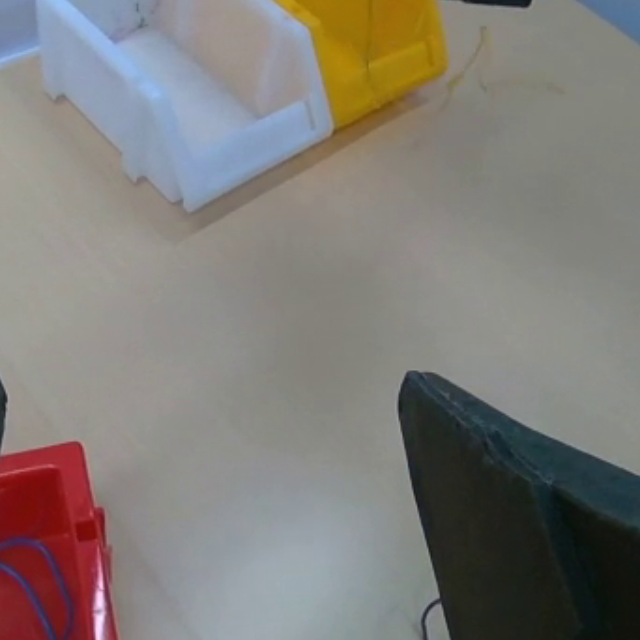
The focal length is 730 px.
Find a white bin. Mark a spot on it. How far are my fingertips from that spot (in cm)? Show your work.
Where the fingertips would meet: at (201, 386), depth ≈ 14.9 cm
White bin: at (189, 70), depth ≈ 51.8 cm
Ahead = object depth - fingertip depth = 51.8 - 14.9 = 36.9 cm
Right of the fingertips ≈ -2.3 cm
Down from the fingertips ≈ -18.3 cm
Distance = √(ahead² + right² + down²) = √(36.9² + (-2.3)² + (-18.3)²) = 41.3 cm
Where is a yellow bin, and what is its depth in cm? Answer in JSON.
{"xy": [377, 34], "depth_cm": 54.1}
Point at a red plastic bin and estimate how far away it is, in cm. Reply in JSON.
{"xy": [40, 500], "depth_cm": 28.6}
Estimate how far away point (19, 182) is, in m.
0.44
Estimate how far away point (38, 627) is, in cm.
30.6
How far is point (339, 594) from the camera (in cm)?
33.4
